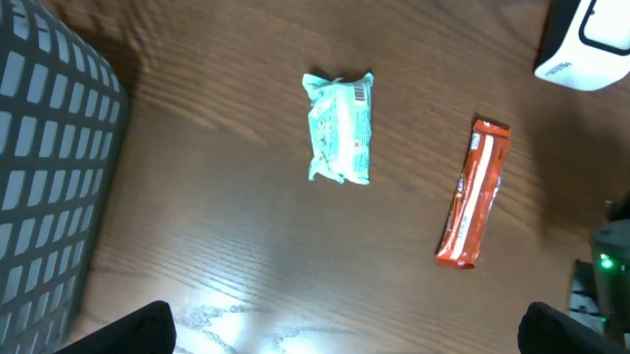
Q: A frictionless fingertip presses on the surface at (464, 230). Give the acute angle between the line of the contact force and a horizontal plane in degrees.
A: 89°
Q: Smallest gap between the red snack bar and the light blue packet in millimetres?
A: 108 millimetres
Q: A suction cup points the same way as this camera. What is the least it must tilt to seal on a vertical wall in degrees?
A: 89°
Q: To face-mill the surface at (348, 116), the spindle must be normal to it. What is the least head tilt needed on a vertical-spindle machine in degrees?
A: 9°
